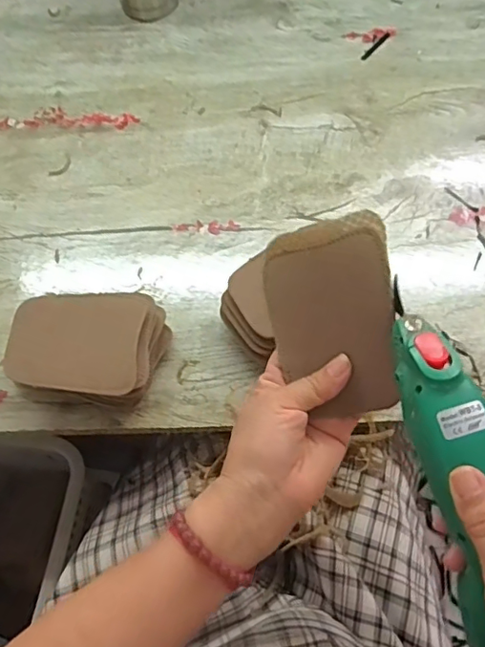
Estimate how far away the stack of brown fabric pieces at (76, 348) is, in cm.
48.0
